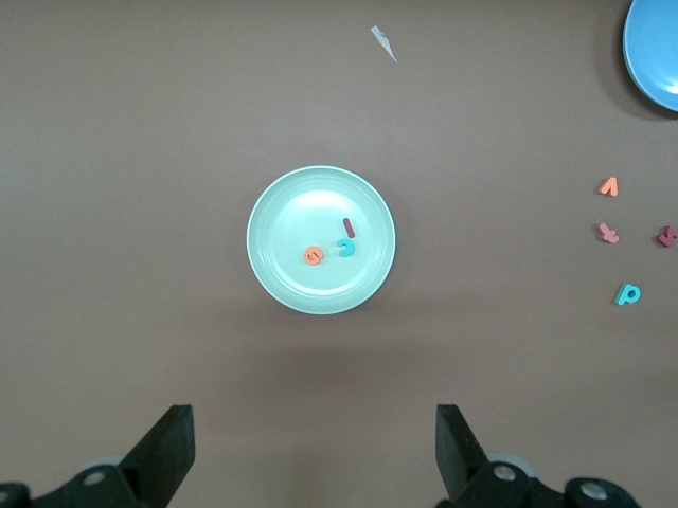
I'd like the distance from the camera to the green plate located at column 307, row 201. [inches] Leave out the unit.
21.8
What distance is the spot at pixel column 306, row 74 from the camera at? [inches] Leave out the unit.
21.3
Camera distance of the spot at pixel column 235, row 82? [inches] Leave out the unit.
21.4
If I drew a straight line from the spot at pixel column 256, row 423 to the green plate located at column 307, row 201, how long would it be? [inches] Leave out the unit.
12.9
